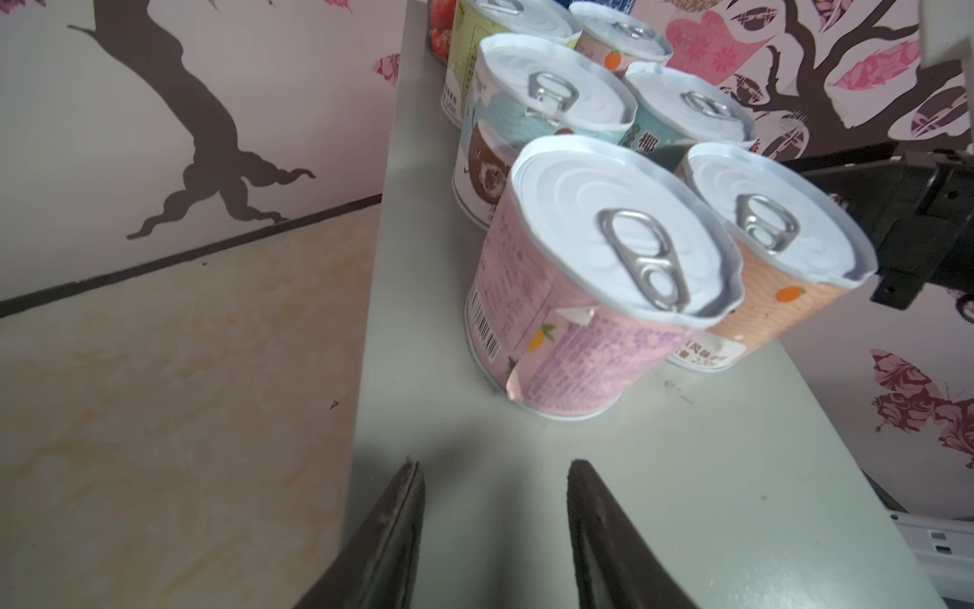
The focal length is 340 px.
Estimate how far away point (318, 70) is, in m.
0.492
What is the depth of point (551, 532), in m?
0.104
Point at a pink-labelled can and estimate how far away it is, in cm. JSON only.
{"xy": [610, 267], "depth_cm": 8.5}
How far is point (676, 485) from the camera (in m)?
0.123
